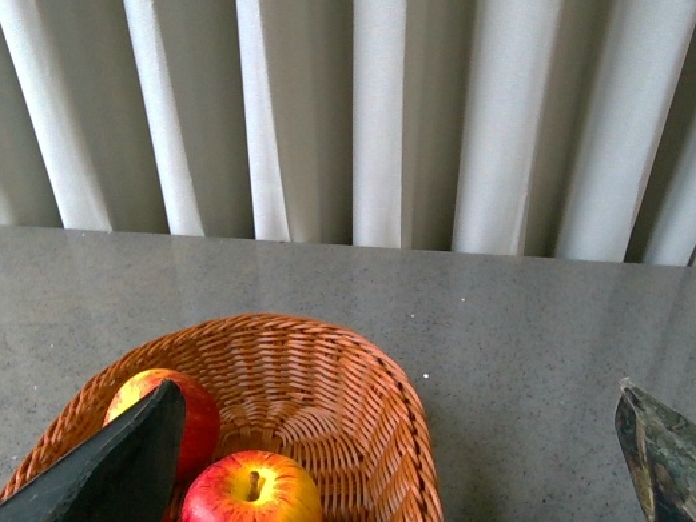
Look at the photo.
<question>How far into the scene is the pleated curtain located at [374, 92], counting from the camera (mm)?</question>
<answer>592 mm.</answer>
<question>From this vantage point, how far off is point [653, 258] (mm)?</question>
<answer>669 mm.</answer>
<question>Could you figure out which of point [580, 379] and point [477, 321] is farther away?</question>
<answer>Point [477, 321].</answer>
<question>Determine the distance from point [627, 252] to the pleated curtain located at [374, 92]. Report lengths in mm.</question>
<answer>380 mm.</answer>
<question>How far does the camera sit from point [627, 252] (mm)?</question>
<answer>679 mm.</answer>
